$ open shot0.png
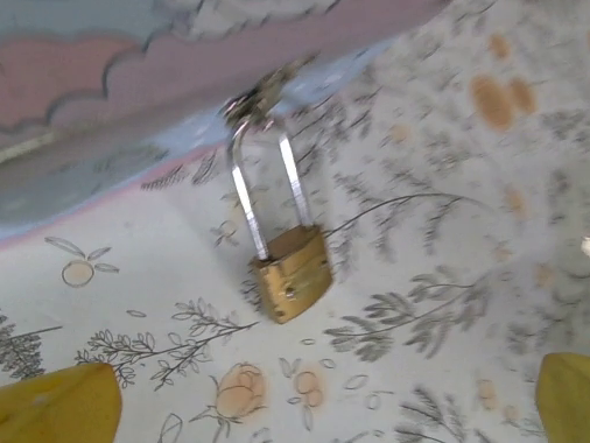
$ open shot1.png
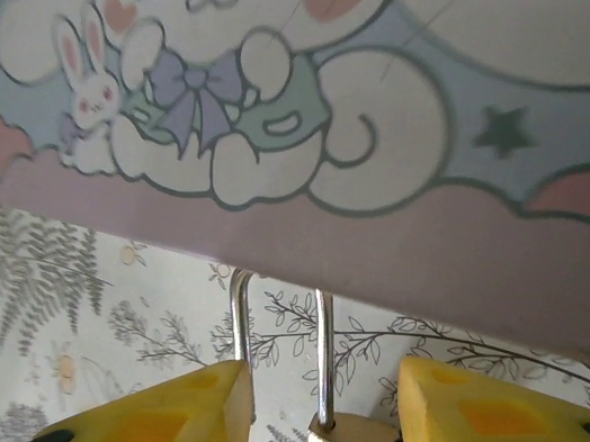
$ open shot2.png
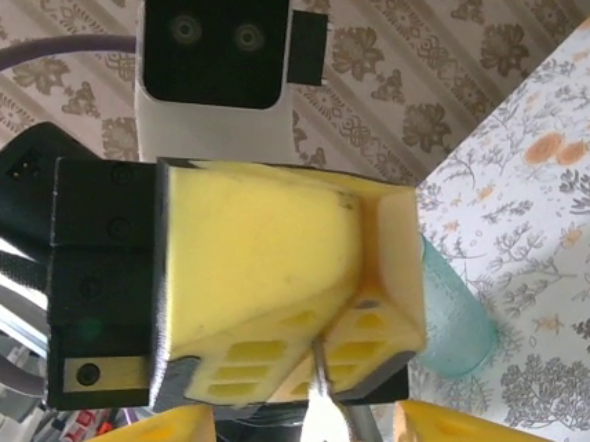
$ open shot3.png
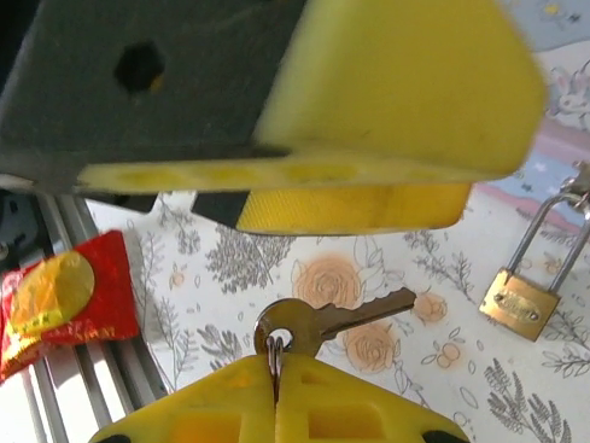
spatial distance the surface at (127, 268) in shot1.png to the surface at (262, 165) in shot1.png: 0.146 m
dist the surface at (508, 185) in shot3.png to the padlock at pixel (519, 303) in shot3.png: 0.067 m
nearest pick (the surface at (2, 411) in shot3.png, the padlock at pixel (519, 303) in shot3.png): the padlock at pixel (519, 303) in shot3.png
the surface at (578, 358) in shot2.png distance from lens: 0.329 m
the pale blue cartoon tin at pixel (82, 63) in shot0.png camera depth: 0.084 m
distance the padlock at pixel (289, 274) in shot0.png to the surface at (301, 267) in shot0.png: 0.005 m
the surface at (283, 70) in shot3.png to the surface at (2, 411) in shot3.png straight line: 0.345 m
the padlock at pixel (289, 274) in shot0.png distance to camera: 0.156 m
